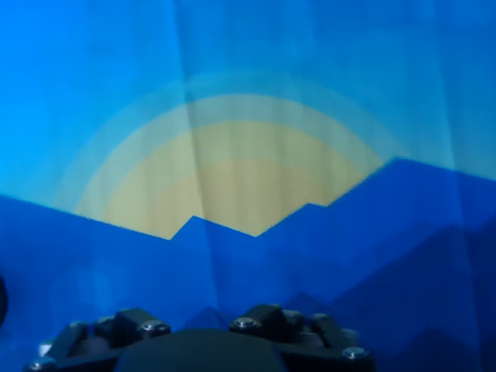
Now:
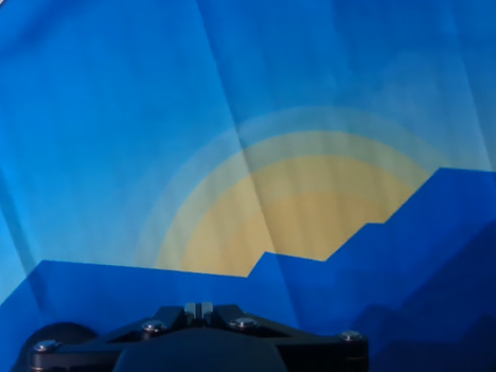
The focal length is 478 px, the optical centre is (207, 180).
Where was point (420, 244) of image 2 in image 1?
[364, 237]
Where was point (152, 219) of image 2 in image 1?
[78, 161]
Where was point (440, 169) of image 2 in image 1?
[396, 158]
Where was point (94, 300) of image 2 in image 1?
[3, 236]
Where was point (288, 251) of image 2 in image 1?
[219, 220]
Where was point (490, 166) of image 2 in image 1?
[453, 165]
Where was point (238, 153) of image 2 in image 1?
[182, 107]
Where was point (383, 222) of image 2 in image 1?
[325, 204]
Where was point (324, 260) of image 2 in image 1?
[256, 235]
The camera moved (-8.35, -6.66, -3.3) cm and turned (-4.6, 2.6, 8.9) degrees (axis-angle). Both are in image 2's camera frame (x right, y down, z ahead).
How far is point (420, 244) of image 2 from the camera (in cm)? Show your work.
Same point in image 1: (364, 237)
Lens distortion: small
Without the rotation = (364, 237) rotated by (4.6, -2.6, -8.9) degrees = (344, 175)
Parallax in x = 344 - 420 = -76 px
Pixels from centre = 344 - 207 = 137 px
Depth = (focal length · move right - pixels from centre · move ahead) / parallax = (478 · (-8.35) - 137 · (-3.3)) / (-76) = (-3991.3 - (-452.1)) / (-76) = -3539.2 / (-76) = 46.6 cm
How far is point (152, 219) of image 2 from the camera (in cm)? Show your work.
Same point in image 1: (78, 161)
Lens distortion: small
Without the rotation = (78, 161) rotated by (4.6, -2.6, -8.9) degrees = (49, 144)
Parallax in x = 49 - 152 = -103 px
Pixels from centre = 49 - 207 = -158 px
Depth = (focal length · move right - pixels from centre · move ahead) / parallax = (478 · (-8.35) - (-158) · (-3.3)) / (-103) = (-3991.3 - 521.4) / (-103) = -4512.7 / (-103) = 43.8 cm
